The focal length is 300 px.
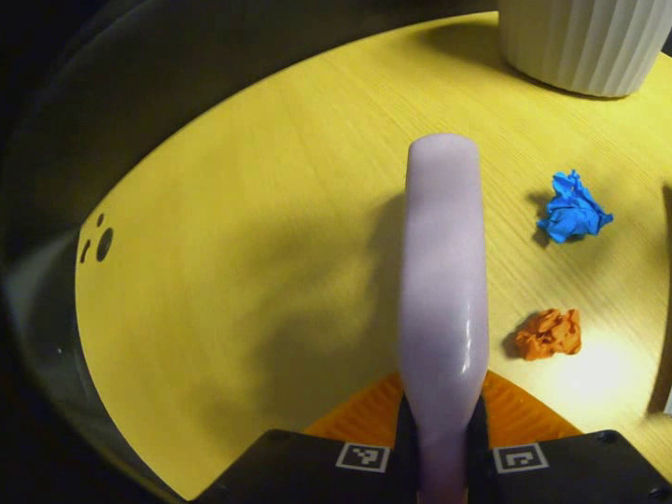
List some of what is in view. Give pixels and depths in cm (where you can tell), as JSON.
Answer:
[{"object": "worktop", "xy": [261, 203], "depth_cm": 22.1}, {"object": "small broom", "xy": [443, 268]}]

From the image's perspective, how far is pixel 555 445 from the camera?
5.1 centimetres

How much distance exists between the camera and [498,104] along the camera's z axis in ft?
0.614

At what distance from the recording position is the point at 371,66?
0.256 meters

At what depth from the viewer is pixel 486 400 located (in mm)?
93

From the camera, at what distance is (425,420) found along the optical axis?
0.087m

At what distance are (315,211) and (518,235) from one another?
0.432 ft

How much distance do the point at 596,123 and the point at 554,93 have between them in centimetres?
5.2

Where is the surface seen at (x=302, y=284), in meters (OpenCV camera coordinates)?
(-0.022, 0.023, 0.188)

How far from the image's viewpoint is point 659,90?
5.07 inches

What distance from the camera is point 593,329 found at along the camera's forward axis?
116 millimetres

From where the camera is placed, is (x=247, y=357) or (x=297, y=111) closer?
(x=247, y=357)

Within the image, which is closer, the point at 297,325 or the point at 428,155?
the point at 428,155

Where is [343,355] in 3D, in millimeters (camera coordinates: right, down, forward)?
(1, 67, 164)

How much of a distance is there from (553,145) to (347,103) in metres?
0.179

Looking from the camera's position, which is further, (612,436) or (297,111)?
(297,111)

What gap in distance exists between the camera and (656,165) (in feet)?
0.389

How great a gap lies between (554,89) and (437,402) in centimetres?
29.3
